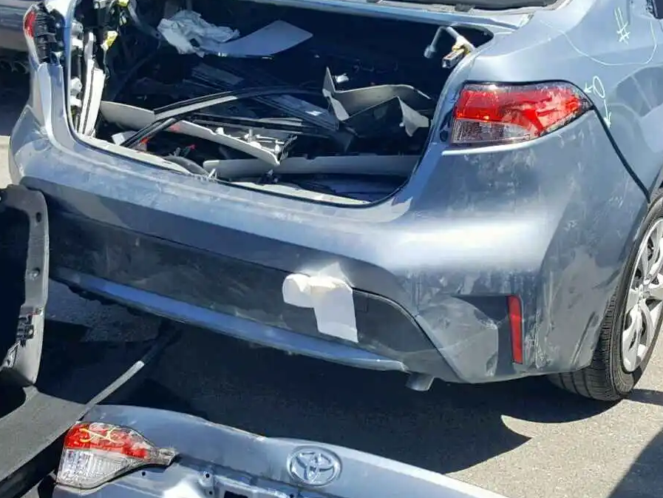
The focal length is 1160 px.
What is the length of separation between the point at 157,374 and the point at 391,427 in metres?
0.81

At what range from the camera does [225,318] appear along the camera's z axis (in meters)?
3.22

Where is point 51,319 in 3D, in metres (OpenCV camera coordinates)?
(-0.97, 0.24, 4.04)

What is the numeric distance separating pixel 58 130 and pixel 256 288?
0.91 m

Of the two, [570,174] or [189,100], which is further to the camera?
[189,100]

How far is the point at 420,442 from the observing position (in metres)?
3.60

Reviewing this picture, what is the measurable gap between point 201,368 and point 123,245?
80cm

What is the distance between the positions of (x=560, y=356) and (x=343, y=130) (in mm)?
1054

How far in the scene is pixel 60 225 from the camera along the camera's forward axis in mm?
3421

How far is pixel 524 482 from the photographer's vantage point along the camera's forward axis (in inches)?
135

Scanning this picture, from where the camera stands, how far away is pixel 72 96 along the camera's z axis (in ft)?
12.0

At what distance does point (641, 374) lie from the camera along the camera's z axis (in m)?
3.91

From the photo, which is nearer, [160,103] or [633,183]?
[633,183]

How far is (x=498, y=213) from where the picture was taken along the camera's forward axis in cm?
300

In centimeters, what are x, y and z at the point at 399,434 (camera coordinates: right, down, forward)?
(21, 58, 364)

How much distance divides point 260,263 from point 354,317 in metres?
0.29

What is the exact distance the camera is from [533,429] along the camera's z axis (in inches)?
146

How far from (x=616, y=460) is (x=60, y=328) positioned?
70.8 inches

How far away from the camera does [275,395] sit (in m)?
3.82

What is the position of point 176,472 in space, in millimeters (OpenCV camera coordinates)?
(-394, 565, 2958)

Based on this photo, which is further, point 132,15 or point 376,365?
point 132,15
